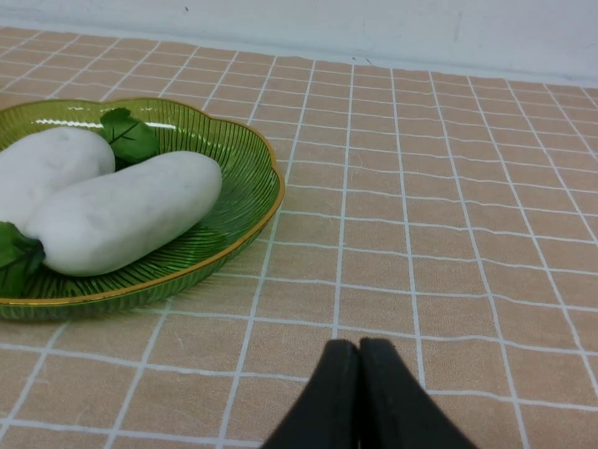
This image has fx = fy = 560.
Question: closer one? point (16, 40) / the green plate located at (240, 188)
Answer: green plate located at (240, 188)

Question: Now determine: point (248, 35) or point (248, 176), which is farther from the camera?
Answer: point (248, 35)

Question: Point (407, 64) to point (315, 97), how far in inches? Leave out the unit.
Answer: 7.3

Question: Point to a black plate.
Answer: Not in this picture

